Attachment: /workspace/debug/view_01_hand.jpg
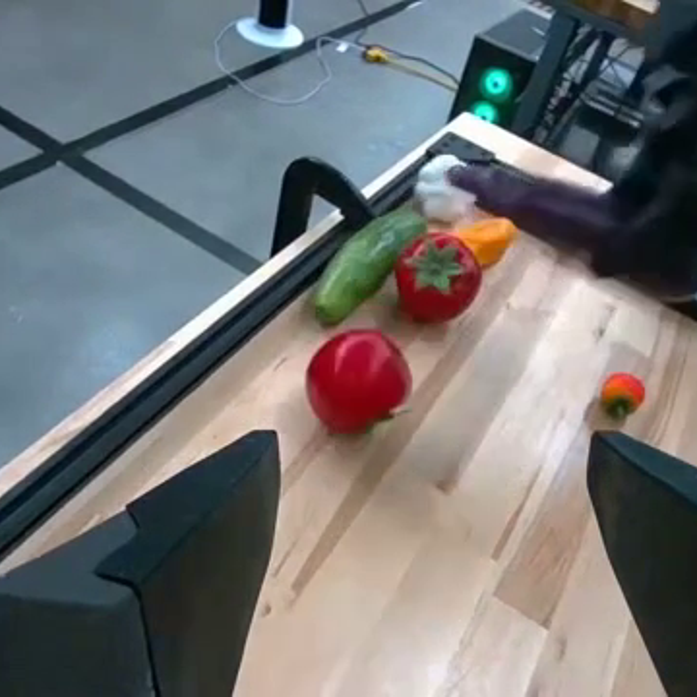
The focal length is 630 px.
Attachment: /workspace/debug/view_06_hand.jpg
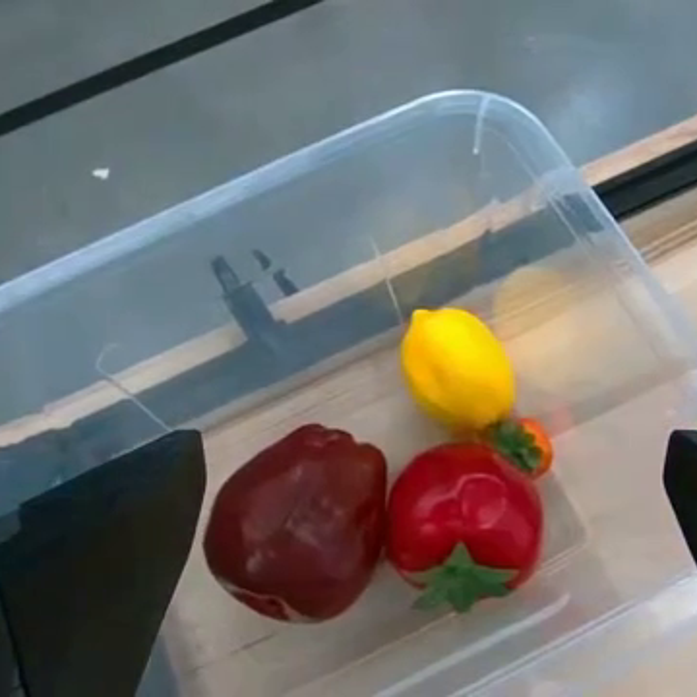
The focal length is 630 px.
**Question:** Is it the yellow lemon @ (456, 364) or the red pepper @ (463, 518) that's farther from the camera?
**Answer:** The yellow lemon

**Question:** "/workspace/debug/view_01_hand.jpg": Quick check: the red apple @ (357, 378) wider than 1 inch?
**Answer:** Yes

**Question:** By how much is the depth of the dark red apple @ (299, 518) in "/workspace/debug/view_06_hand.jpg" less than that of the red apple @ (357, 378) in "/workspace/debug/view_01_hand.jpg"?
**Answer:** 5.5 inches

